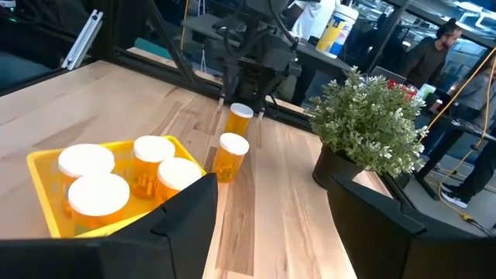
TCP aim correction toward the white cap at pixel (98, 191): Left: 5.6 inches, down: 2.3 inches.
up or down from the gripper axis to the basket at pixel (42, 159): Down.
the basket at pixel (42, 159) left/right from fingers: Left: 8.3 inches.
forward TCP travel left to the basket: 4.6 inches.
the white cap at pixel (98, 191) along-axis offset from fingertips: 3.4 inches.
